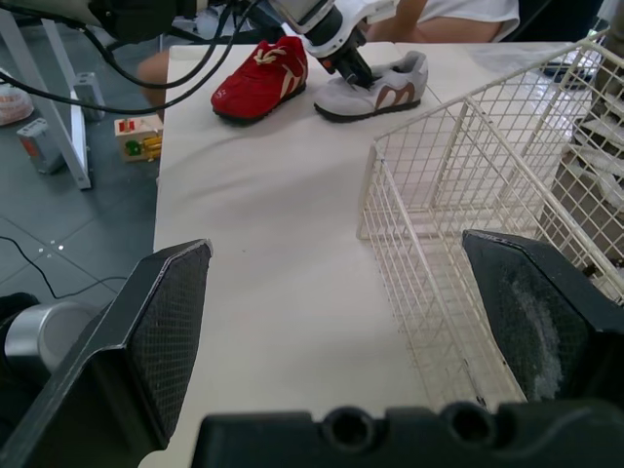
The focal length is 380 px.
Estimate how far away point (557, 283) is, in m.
0.065
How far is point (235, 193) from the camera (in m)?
0.394
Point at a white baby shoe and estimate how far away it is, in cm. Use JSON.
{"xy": [397, 90], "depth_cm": 47.5}
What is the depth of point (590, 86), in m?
0.253
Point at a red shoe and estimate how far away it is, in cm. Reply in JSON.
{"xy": [271, 77], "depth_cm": 47.1}
